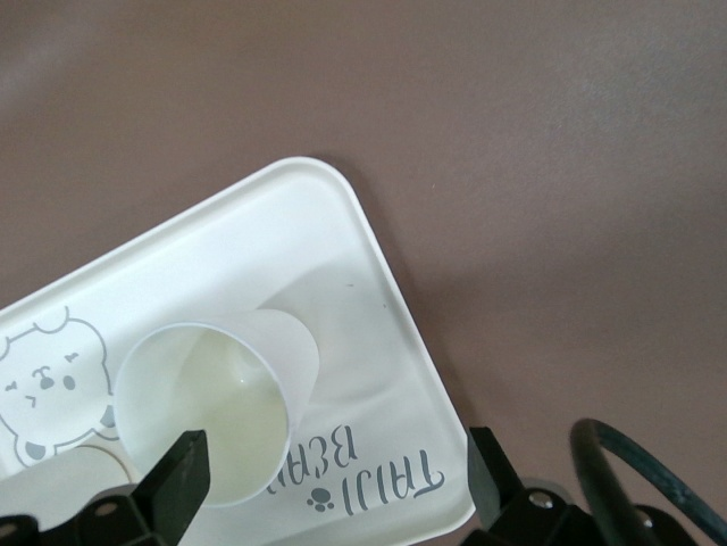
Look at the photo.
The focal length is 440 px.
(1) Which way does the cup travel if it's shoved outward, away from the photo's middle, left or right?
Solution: left
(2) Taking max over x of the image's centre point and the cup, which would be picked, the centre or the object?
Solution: the centre
